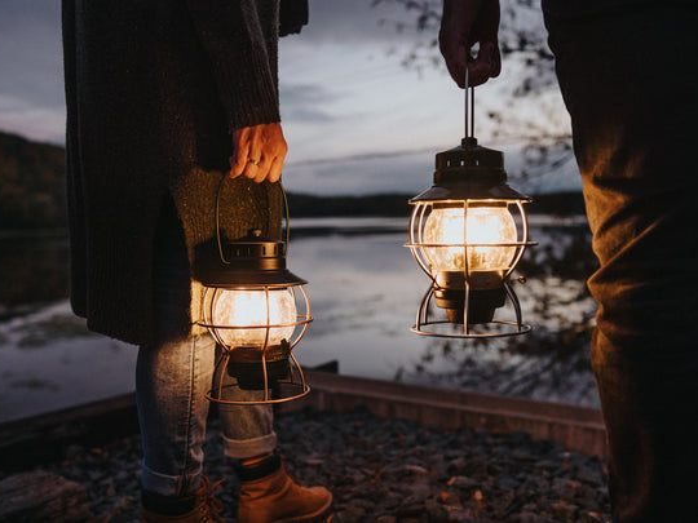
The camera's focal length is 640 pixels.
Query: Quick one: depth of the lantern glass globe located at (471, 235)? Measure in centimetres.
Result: About 89.0 centimetres
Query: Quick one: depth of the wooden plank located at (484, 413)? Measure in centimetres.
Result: About 138.8 centimetres
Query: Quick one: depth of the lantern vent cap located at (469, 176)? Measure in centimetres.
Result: About 81.6 centimetres
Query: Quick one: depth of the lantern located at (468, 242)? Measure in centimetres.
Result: About 88.4 centimetres
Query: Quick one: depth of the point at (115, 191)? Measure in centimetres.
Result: About 78.7 centimetres
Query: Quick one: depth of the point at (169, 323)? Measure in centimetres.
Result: About 81.3 centimetres
